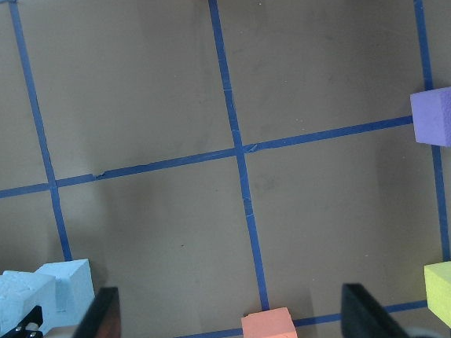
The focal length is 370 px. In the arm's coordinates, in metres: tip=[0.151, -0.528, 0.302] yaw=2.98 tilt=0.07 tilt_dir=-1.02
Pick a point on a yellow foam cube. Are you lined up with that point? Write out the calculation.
Yellow foam cube: pixel (438, 273)
Going straight down, the gripper lands at: (223, 193)
Gap right in the picture ~ 0.256 m
Gap up in the picture ~ -0.097 m
Picture right, in the arm's axes = (cos(yaw), sin(yaw)) = (cos(2.98), sin(2.98)) = (-0.987, 0.161)
Picture up, in the arm's axes = (-sin(yaw), cos(yaw)) = (-0.161, -0.987)
Move = gap right * picture right + gap up * picture up = 0.256 * (-0.987, 0.161) + (-0.097) * (-0.161, -0.987) = (-0.237, 0.137) m
New position = tip + move = (0.151, -0.528) + (-0.237, 0.137) = (-0.086, -0.391) m
Length of the move = sqrt((-0.237)**2 + 0.137**2) = 0.274 m
Lined up (within 0.02 m)? 0.274 >= 0.02, so no
